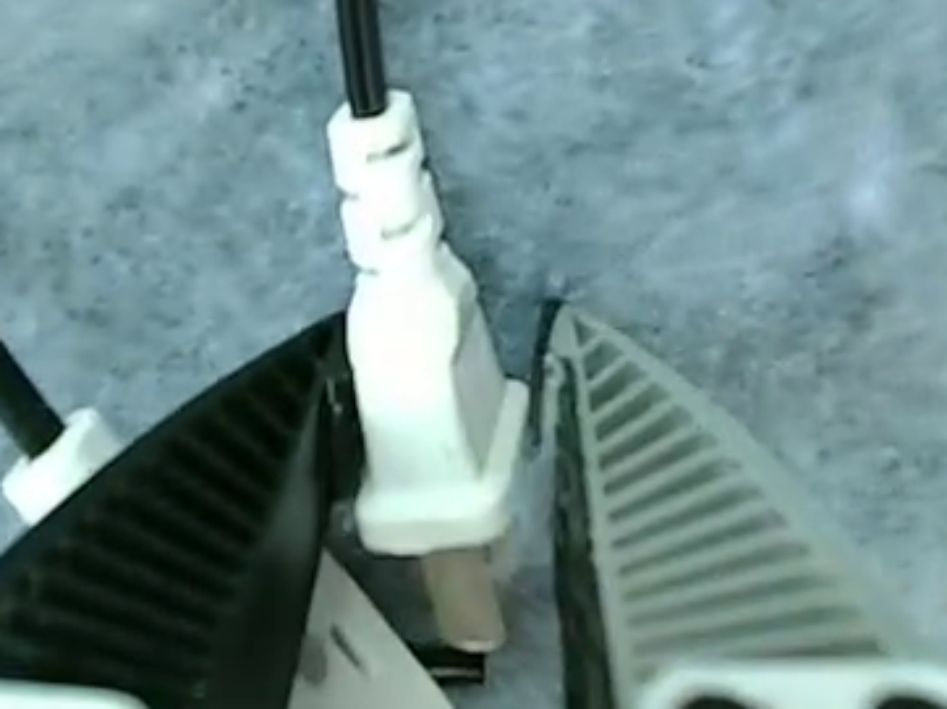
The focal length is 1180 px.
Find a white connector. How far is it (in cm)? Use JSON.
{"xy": [440, 409], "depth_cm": 11.0}
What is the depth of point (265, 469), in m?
0.103
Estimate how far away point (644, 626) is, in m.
0.084
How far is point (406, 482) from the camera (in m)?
0.113
